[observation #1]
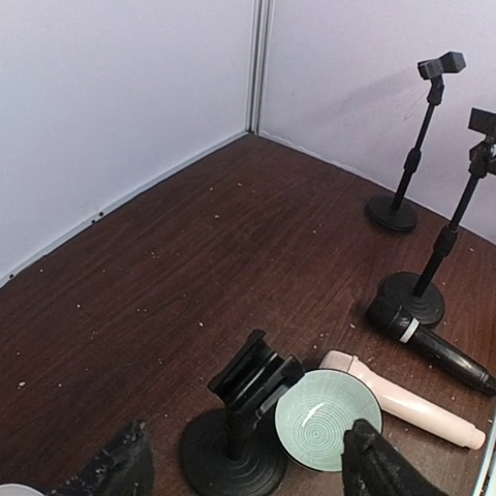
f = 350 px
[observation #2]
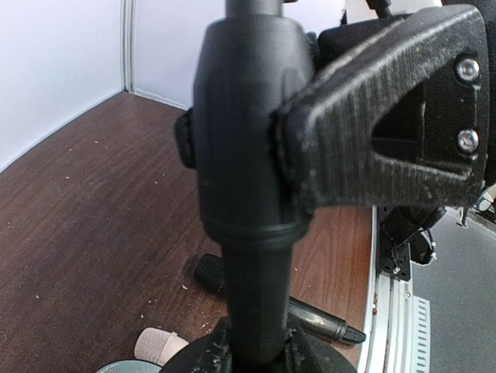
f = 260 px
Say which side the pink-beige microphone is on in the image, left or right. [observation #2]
left
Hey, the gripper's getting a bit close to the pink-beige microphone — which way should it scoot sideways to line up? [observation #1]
right
